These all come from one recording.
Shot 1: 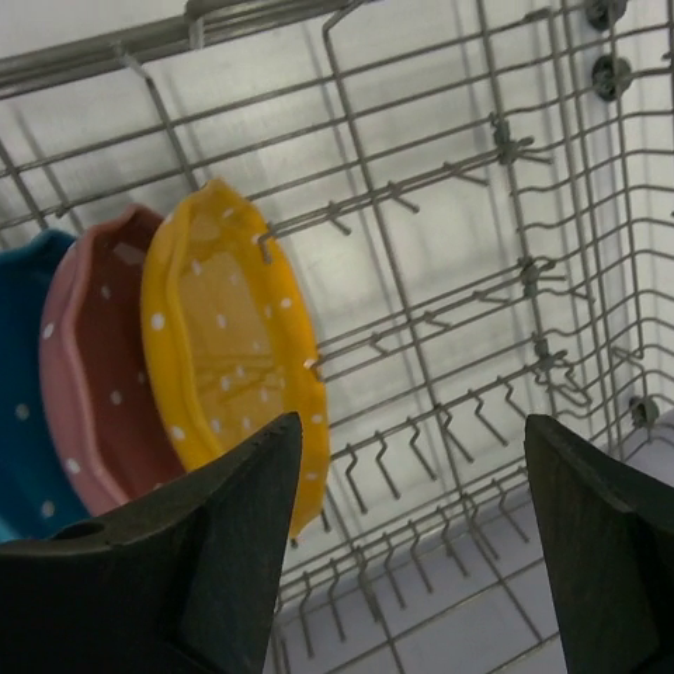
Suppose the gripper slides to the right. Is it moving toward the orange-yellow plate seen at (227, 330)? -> No
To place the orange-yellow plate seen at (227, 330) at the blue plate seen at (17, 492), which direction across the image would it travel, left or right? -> left
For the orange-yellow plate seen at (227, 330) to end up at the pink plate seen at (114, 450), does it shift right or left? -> left
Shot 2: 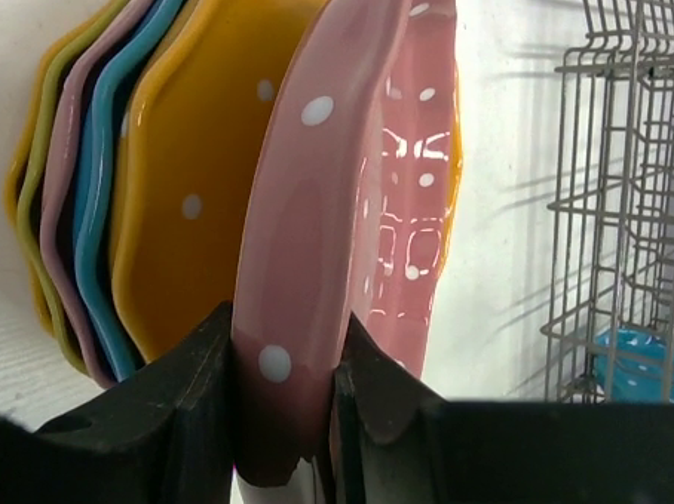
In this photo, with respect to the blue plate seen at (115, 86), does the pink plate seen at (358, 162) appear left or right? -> right
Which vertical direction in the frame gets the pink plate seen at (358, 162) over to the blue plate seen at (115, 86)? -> up
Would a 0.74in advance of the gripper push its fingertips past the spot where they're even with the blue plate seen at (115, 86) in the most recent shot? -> No
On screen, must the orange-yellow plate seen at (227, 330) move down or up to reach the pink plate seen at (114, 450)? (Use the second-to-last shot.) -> down
